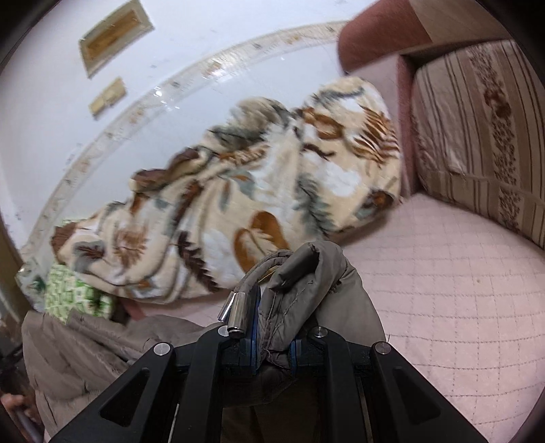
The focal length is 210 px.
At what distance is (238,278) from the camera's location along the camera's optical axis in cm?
39.5

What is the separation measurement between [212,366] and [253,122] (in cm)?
53.3

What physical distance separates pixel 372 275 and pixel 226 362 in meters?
0.300

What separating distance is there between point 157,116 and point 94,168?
0.323 meters

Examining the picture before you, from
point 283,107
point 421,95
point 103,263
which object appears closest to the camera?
point 421,95

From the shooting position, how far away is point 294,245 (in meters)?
0.361

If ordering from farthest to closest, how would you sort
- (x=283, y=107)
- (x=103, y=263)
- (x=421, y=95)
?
1. (x=283, y=107)
2. (x=103, y=263)
3. (x=421, y=95)

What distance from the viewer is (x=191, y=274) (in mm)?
399

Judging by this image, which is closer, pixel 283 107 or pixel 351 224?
pixel 351 224

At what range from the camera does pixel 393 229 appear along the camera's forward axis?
370 mm

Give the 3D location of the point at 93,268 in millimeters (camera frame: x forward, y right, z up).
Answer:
(359, -432, -106)

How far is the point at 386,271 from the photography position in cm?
29.2

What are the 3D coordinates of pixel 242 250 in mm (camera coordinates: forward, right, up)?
(385, -56, -55)

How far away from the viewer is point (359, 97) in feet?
1.308

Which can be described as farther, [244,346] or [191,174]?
[191,174]

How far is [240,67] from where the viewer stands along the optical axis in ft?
1.775

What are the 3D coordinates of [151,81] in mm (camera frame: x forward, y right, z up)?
(504, -403, 483)

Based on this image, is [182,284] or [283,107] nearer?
[182,284]

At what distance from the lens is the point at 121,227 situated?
435mm

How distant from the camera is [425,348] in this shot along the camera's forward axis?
158 mm

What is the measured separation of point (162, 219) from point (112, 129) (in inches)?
18.42

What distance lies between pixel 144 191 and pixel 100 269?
25.0 centimetres

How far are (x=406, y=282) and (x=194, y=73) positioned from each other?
77.6 cm
